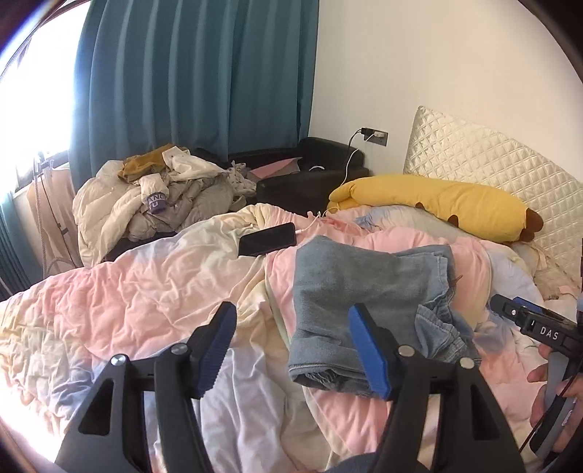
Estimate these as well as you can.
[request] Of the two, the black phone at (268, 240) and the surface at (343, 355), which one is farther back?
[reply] black phone at (268, 240)
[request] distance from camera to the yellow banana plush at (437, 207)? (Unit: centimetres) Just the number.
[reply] 63.8
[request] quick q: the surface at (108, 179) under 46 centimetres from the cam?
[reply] nope
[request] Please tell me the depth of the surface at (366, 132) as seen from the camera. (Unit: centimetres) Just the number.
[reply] 116.0
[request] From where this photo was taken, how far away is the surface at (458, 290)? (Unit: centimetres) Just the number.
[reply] 34.7
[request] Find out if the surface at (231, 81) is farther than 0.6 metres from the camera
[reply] yep
